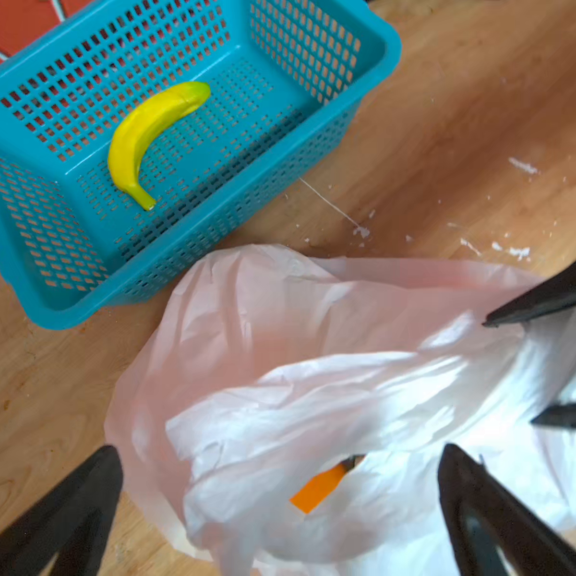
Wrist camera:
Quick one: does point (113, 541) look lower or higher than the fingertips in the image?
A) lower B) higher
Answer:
A) lower
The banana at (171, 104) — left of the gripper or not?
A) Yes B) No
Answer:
A) Yes
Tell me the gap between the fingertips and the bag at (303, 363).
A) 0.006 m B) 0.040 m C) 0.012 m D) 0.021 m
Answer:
B) 0.040 m
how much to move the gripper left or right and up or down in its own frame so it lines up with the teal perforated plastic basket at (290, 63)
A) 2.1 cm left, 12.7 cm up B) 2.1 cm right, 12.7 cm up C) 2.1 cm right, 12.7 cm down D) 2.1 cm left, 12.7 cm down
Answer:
B) 2.1 cm right, 12.7 cm up
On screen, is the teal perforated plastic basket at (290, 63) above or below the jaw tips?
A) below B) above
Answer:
B) above
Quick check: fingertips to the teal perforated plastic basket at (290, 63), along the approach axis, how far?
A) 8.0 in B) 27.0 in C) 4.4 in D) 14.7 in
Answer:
D) 14.7 in
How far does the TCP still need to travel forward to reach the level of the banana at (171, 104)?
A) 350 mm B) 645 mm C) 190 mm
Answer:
A) 350 mm
